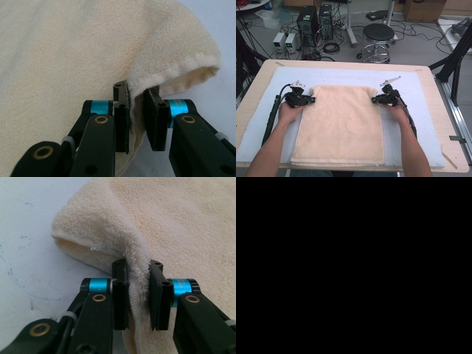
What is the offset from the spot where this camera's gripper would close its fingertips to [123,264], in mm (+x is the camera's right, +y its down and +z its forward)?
(-8, -8, -28)

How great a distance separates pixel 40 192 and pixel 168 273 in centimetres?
13.0

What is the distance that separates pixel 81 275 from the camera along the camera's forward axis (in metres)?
0.11

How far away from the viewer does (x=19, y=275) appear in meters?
0.11

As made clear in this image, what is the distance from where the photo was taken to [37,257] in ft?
0.37

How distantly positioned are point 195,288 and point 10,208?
5.85 inches

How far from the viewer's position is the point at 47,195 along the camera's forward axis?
0.14 meters

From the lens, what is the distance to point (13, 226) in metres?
0.12

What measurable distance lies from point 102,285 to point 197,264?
8.7 cm

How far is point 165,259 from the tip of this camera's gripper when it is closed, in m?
0.03

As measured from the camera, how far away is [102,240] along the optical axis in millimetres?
92

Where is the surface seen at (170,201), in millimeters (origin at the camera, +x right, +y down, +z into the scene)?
(51, -62, 152)

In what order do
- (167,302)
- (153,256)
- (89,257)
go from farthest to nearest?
(153,256), (89,257), (167,302)

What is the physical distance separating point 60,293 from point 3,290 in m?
0.04

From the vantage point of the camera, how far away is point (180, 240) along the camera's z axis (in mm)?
135

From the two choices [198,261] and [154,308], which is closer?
[154,308]

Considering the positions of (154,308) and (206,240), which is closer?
(154,308)

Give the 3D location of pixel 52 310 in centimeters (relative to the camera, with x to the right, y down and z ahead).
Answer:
(-4.0, 2.8, 9.8)

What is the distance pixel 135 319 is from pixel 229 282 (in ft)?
0.30

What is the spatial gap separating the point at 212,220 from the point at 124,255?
0.11 metres

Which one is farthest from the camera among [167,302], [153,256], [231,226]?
[231,226]

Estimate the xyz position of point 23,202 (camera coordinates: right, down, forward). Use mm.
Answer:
(-80, -53, 136)

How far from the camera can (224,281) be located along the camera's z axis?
0.403 ft

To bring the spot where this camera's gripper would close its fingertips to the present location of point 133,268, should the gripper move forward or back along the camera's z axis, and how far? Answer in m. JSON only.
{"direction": "back", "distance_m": 0.029}

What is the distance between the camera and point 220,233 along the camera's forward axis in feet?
0.47

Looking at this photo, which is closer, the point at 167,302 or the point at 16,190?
the point at 167,302

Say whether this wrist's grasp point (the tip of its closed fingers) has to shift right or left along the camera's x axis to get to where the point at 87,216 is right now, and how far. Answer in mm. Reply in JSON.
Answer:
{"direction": "left", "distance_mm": 29}
